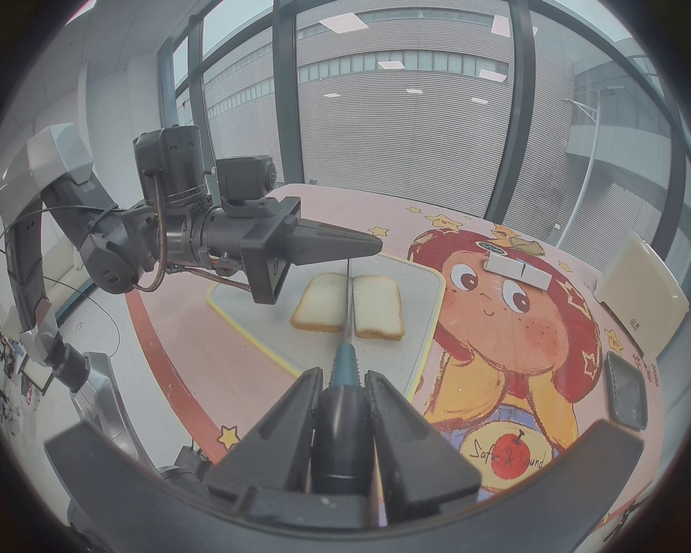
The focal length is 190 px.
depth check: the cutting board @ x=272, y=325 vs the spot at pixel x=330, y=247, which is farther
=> The cutting board @ x=272, y=325, it's more distant.
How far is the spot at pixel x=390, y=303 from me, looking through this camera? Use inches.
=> Looks like 7.3 in.
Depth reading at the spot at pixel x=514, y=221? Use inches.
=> 32.1 in from the camera.
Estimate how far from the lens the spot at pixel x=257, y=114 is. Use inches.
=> 48.6 in, roughly.
